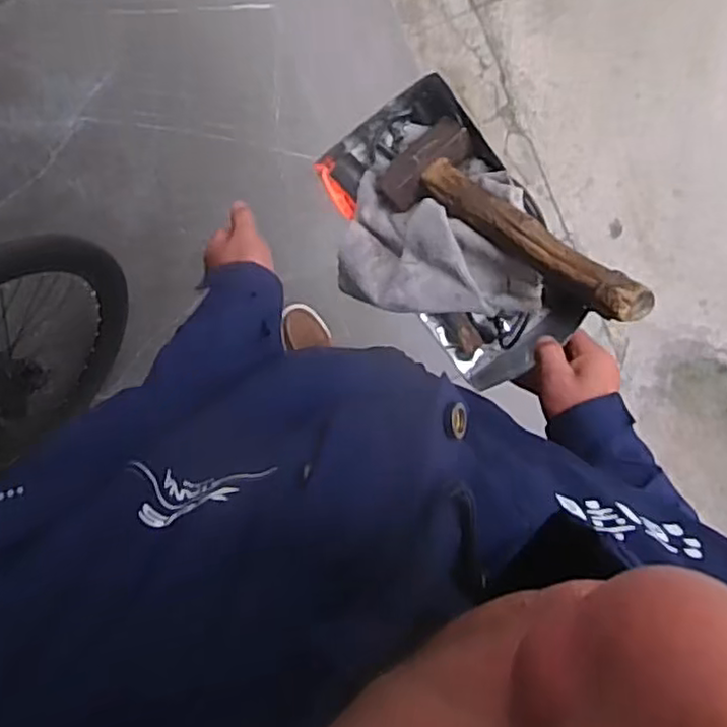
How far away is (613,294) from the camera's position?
1.645 ft

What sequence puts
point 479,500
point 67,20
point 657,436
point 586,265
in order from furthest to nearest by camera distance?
1. point 657,436
2. point 67,20
3. point 586,265
4. point 479,500

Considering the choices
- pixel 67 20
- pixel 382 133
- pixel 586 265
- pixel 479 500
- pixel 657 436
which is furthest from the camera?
pixel 657 436

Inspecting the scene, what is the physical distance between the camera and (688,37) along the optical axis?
191.0 centimetres

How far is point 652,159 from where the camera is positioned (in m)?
1.912

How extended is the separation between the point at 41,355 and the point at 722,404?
1.686m

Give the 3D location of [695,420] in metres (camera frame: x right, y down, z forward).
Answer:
(0.900, 0.156, 1.854)

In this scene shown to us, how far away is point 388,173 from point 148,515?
44.4cm

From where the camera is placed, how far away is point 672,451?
6.032 feet

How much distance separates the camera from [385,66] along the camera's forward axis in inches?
63.97

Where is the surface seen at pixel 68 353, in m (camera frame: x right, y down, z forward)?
(-0.560, -0.018, 1.297)

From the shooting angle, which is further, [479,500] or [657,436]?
[657,436]

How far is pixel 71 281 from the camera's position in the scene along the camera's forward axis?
1.216 m

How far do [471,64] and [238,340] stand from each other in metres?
1.550

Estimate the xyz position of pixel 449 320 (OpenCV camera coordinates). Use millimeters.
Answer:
(88, -44, 702)

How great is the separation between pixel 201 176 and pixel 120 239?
22.6 cm

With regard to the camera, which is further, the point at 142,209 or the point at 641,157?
the point at 641,157

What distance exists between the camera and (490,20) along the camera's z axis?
1859mm

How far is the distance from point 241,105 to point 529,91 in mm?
832

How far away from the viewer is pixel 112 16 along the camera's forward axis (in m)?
1.481

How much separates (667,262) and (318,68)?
3.556 ft

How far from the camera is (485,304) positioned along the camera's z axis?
1.993ft

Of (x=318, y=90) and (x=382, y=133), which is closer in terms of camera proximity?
(x=382, y=133)
